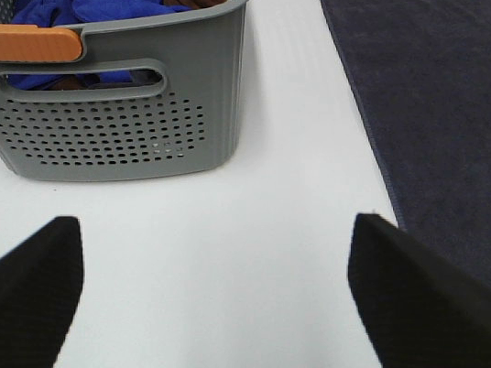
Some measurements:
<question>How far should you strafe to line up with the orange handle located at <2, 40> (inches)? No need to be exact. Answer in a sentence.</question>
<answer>Compared with the fingertips, the orange handle located at <2, 40> sits off to the side by 5 in to the left.</answer>
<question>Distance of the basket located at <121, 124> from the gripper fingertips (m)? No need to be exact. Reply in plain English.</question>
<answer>Straight-line range from the fingertips to the basket located at <121, 124>: 0.26 m.</answer>
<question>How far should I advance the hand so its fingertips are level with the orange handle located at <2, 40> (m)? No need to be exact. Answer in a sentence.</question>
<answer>The orange handle located at <2, 40> lies ahead of the gripper tips, along the gripper axis, by 0.19 m.</answer>
